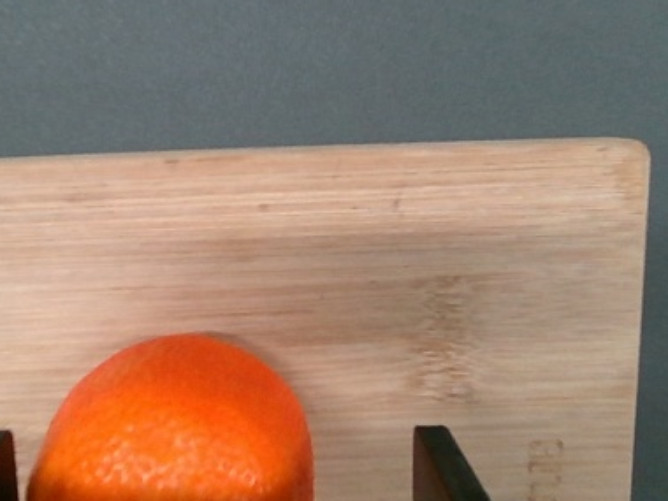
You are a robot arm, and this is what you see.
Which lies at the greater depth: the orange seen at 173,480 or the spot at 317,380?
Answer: the spot at 317,380
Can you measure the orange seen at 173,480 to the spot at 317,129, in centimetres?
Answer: about 10.2 cm
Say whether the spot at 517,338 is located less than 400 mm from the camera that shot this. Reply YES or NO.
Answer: YES
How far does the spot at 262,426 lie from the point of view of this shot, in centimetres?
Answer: about 15.3 cm
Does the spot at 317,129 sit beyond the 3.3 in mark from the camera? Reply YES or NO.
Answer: YES
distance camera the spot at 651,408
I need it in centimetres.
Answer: about 22.5 cm
